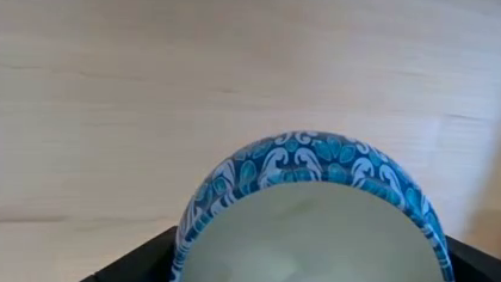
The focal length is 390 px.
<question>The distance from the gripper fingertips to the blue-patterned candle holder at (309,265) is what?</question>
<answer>Close to 2.7 cm.</answer>
